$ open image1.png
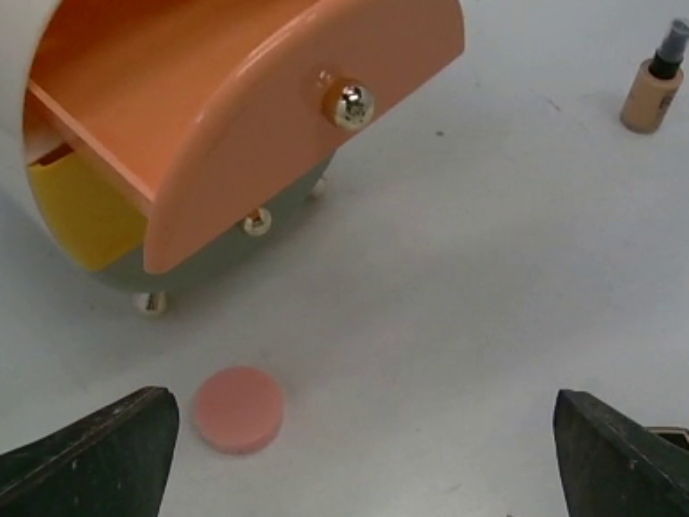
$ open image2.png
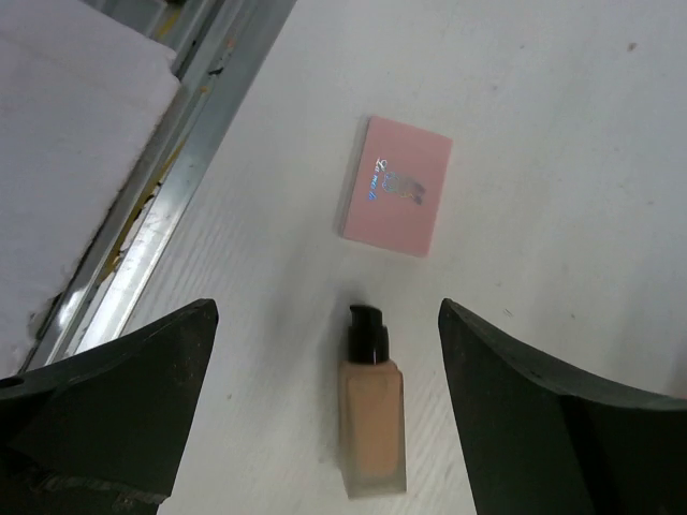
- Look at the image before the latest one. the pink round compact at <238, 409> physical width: 0.057 m
